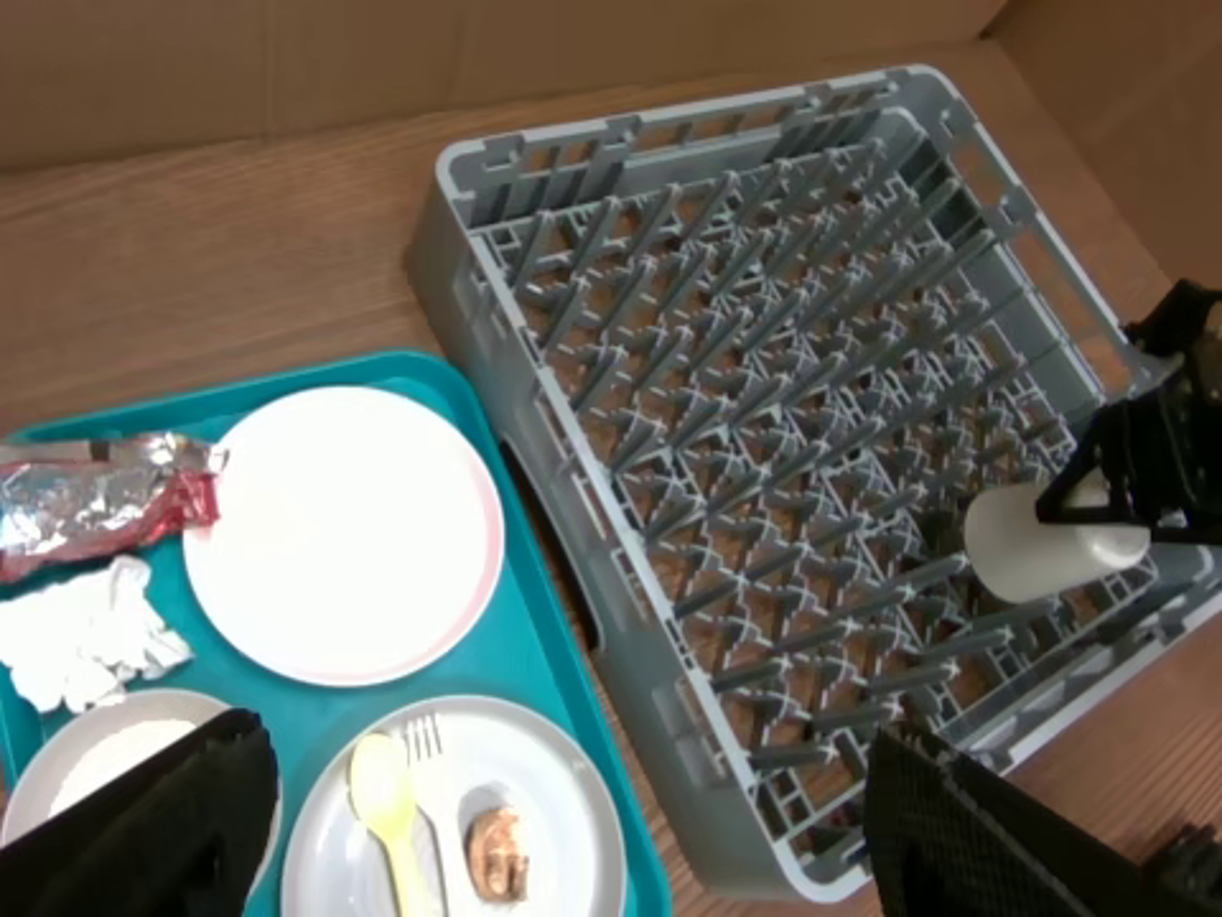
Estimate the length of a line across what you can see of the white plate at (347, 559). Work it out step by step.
True size ≈ 18.3 cm
Edge pixels: (294, 676), (404, 399)
Size in pixels = √((404 − 294)² + (676 − 399)²) = 298 px
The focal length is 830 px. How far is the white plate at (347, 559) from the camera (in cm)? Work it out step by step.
Depth = focal length × true size ÷ size in pixels = 830 × 18.3 ÷ 298 = 51.0 cm
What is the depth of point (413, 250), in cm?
57.7
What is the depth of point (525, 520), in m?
0.539
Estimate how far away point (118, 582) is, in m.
0.439
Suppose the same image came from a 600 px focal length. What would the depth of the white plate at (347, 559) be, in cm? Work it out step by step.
Depth = focal length × true size ÷ size in pixels = 600 × 18.3 ÷ 298 = 36.8 cm
